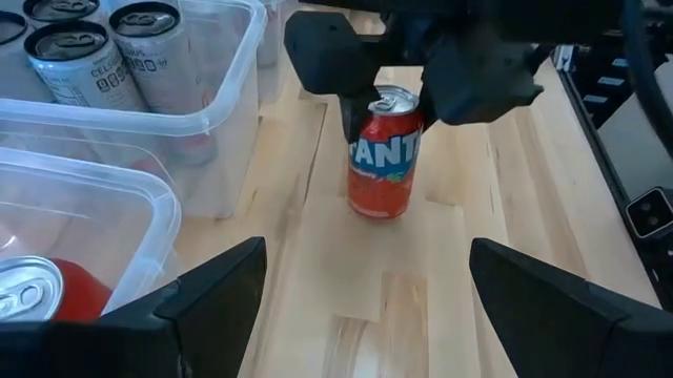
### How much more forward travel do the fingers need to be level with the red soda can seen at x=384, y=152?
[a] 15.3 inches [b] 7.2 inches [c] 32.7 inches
b

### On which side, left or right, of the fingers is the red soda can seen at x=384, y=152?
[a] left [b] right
b

